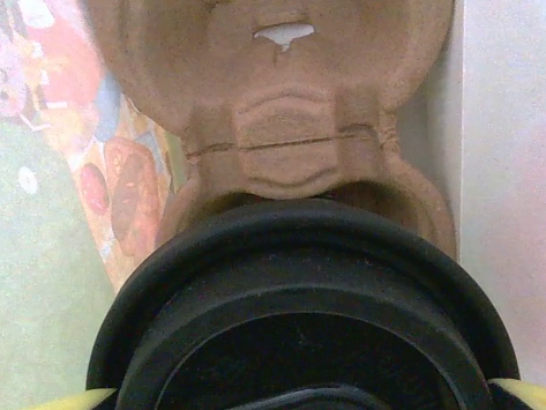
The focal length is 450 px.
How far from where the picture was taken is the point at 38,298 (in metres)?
0.106

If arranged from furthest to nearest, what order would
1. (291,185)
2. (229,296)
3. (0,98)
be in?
(291,185)
(0,98)
(229,296)

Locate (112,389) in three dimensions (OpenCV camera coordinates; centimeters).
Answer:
(-3.3, 3.8, 9.2)

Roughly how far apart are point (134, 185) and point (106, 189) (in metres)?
0.016

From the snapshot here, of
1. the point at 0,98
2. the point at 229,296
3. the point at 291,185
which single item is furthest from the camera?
the point at 291,185

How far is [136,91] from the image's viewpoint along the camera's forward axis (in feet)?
0.484

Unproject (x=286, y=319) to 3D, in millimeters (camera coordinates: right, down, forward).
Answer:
(2, 20, 79)

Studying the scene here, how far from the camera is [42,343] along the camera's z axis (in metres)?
0.104

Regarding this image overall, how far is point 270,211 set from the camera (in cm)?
9.1

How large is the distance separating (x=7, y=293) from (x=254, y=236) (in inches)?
2.17

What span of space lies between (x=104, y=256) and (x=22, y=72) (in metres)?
0.052

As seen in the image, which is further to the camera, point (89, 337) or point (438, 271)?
point (89, 337)

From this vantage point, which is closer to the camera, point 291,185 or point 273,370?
point 273,370

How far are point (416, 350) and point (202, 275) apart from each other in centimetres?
4.3

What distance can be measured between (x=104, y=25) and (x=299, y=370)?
0.381 ft

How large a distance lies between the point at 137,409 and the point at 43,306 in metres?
0.042

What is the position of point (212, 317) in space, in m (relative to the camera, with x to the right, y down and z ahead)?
(-0.010, 0.019, 0.075)

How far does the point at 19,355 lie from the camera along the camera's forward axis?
0.320 feet

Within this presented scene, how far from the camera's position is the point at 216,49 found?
158 mm

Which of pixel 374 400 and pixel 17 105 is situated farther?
pixel 17 105

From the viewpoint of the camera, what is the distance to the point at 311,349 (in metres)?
0.080

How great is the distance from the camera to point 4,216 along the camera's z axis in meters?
0.100

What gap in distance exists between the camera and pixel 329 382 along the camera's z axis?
8.1 centimetres
